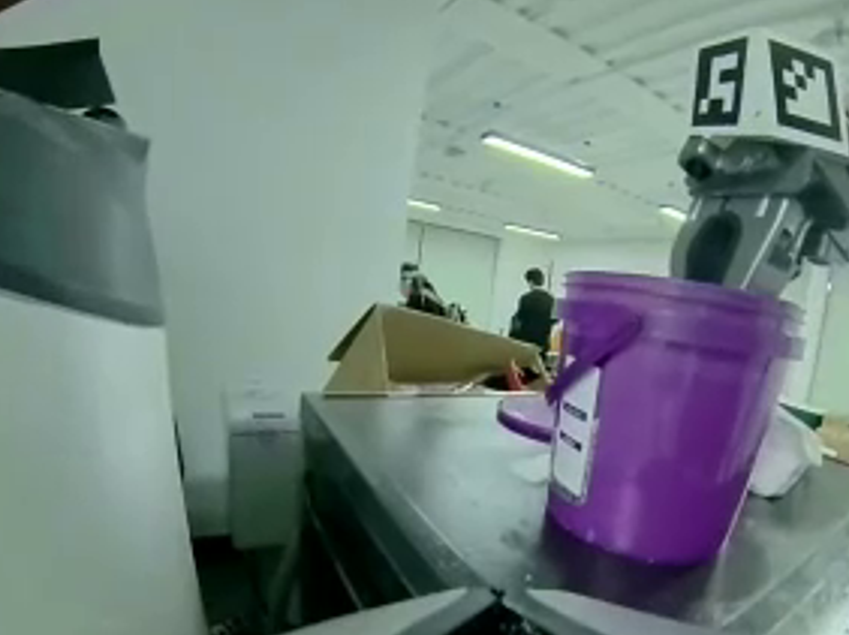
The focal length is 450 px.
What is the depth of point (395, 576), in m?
0.260
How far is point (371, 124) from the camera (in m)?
1.425
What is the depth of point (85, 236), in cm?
15.1
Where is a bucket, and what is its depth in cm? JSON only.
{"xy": [660, 401], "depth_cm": 23.9}
